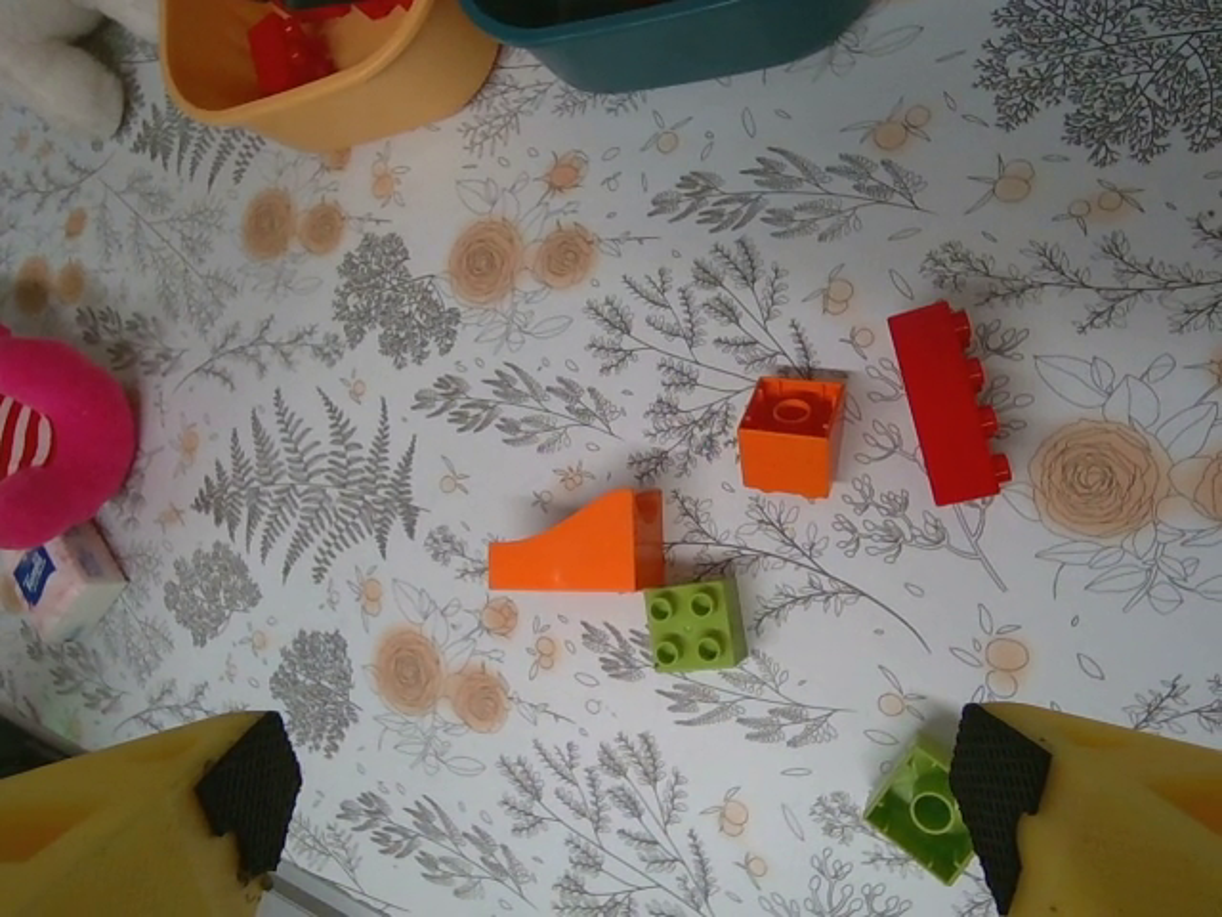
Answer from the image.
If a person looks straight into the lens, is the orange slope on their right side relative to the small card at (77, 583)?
No.
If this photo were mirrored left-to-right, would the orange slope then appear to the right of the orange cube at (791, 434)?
Yes.
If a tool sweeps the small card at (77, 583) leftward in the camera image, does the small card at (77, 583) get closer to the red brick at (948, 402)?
No.
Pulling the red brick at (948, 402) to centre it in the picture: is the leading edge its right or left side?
Left.
